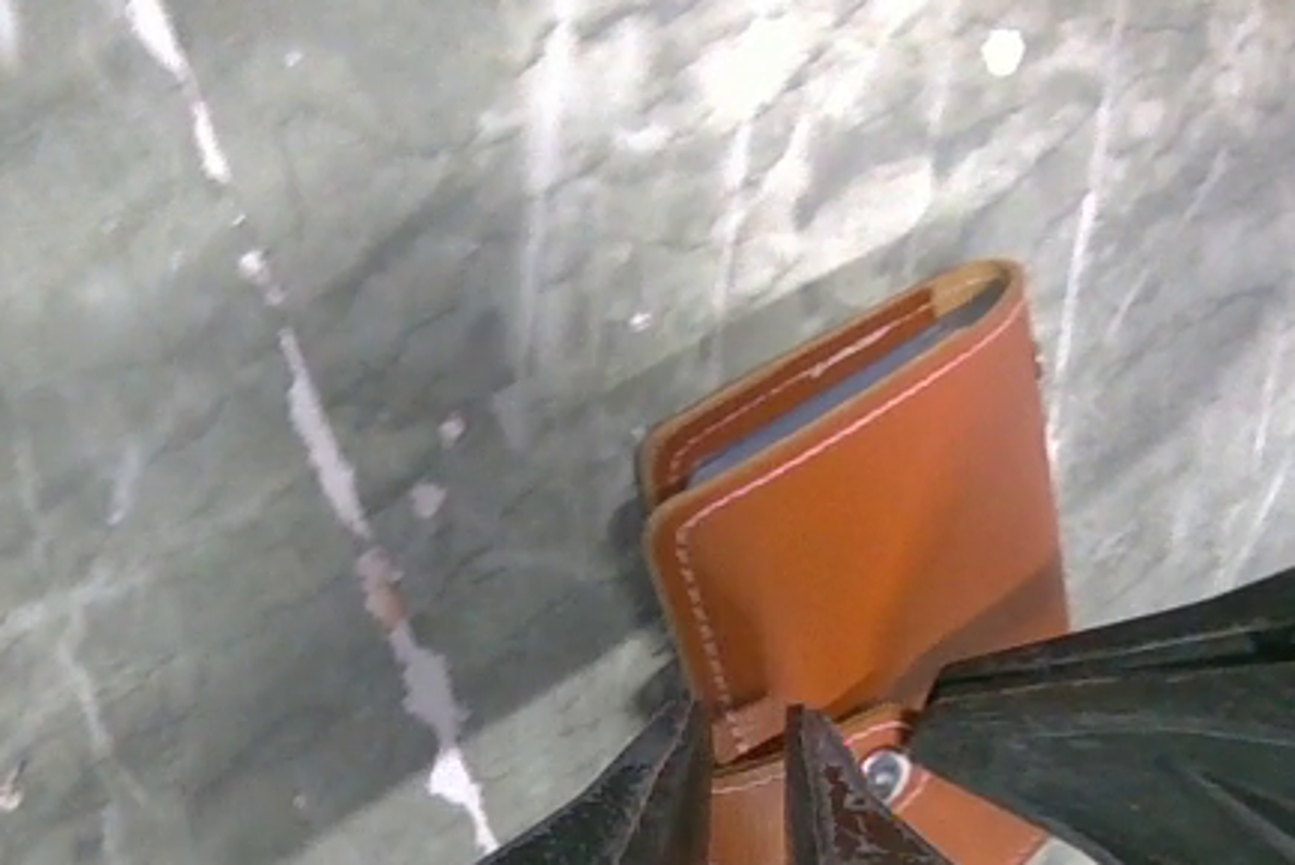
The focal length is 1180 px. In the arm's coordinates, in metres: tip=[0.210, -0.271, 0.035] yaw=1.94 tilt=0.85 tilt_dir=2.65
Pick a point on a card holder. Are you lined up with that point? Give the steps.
Card holder: at (850, 534)
Spot straight below the gripper: (737, 700)
Gap right in the image ≈ 0.018 m
Gap up in the image ≈ 0.021 m
Image right, in the arm's axes = (cos(yaw), sin(yaw)) = (cos(1.94), sin(1.94)) = (-0.361, 0.933)
Image up, in the arm's axes = (-sin(yaw), cos(yaw)) = (-0.933, -0.361)
Move = gap right × image right + gap up × image up = 0.018 × (-0.361, 0.933) + 0.021 × (-0.933, -0.361) = (-0.026, 0.009) m
Target = tip + move = (0.210, -0.271) + (-0.026, 0.009) = (0.184, -0.262) m
Length of the move = √((-0.026)² + 0.009²) = 0.028 m
Lined up (within 0.02 m)? 0.028 ≥ 0.02, so no
